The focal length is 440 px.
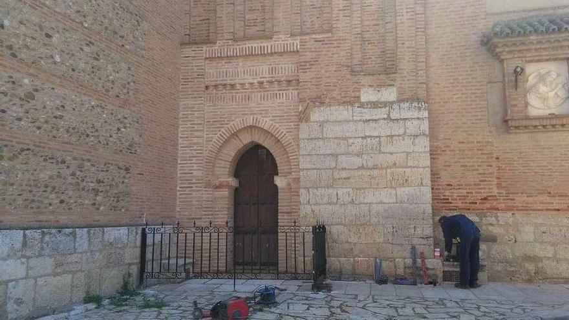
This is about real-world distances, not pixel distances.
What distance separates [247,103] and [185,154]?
5.53 ft

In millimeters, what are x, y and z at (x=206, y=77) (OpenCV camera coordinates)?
(-1682, -1786, 9516)

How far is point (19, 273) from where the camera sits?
5.39m

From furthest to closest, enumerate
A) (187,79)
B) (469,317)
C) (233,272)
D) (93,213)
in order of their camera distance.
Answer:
1. (187,79)
2. (233,272)
3. (93,213)
4. (469,317)

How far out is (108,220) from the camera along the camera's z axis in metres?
7.05

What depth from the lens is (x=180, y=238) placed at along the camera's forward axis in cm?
904

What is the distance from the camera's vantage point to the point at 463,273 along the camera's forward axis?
7.39 meters

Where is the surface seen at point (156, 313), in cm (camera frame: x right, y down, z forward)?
(-168, 201, 579)

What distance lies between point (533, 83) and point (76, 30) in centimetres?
797

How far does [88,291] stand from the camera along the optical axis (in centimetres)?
646

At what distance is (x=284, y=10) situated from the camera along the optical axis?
30.7ft

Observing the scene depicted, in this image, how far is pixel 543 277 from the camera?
311 inches

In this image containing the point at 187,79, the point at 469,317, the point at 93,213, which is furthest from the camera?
the point at 187,79

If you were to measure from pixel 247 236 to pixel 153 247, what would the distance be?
2.32 meters

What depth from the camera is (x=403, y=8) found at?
346 inches

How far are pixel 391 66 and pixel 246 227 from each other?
4455mm

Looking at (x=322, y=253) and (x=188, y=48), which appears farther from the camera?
(x=188, y=48)

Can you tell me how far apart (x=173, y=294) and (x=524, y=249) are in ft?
20.4

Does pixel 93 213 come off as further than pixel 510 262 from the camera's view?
No

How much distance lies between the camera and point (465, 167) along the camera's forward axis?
8.40 metres

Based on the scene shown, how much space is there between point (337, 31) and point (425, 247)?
4559 mm

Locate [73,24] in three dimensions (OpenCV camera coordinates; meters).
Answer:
(-3.10, -1.99, 6.48)

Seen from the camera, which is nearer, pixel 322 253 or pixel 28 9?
pixel 28 9
